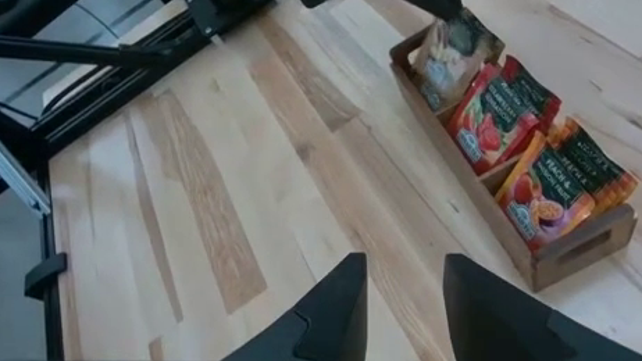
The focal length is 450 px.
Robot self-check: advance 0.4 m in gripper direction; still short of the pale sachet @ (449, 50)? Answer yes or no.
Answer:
No.
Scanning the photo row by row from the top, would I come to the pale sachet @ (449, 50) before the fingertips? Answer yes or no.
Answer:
Yes.
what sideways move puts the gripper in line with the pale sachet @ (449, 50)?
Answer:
Right 64 mm.
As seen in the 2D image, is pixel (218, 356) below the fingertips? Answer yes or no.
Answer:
Yes.
